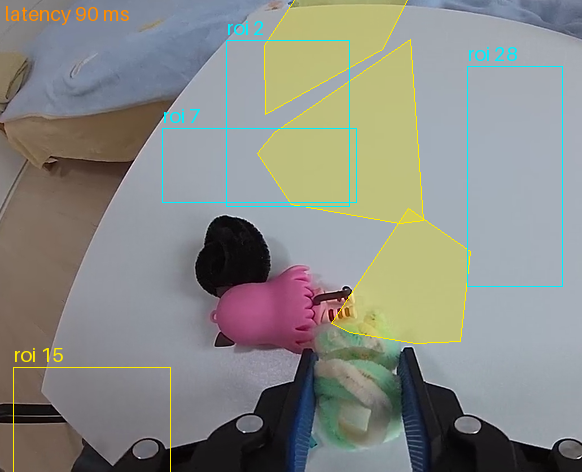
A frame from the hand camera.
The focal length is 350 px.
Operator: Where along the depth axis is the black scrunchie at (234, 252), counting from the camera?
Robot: 14.9 centimeters
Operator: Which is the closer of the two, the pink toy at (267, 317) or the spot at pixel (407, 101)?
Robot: the pink toy at (267, 317)
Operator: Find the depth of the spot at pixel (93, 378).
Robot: 17.6 centimeters
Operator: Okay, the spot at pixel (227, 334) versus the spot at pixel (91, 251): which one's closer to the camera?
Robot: the spot at pixel (227, 334)
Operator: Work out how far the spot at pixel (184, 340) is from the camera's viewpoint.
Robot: 16.4 centimeters
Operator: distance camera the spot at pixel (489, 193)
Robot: 14.5 centimeters
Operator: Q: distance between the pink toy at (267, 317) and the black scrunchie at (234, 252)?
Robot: 3.2 centimeters
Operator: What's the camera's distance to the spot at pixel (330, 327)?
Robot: 11.9 centimeters
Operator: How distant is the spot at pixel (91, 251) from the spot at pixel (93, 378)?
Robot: 9.0 centimeters
